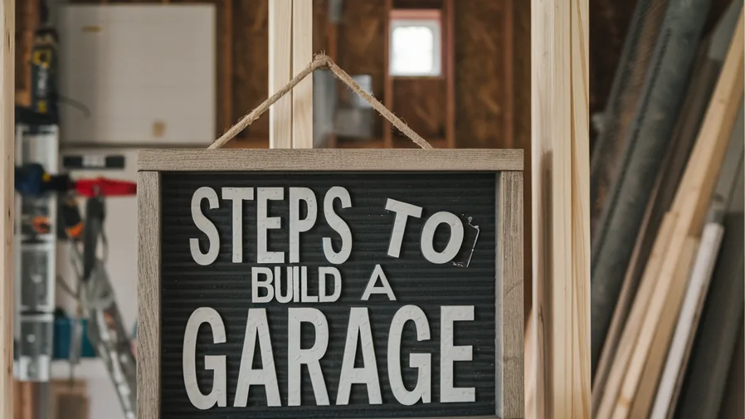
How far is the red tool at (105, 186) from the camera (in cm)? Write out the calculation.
Edges: (74, 187), (136, 186)
True size across the line of sight ~ 24.1 cm
Apparent size = sqrt((136 - 74)**2 + (187 - 186)**2) = 62 px
Focal length ~ 750 px
Depth = focal length * true size / apparent size = 750 * 24.1 / 62 = 291.5 cm
